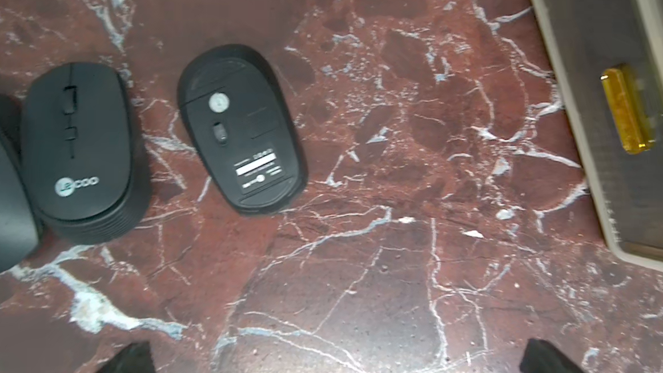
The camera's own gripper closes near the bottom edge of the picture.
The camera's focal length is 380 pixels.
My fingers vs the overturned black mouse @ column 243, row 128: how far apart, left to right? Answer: From here, 5 cm left.
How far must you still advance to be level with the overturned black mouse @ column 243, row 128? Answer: The overturned black mouse @ column 243, row 128 is 14 cm ahead.
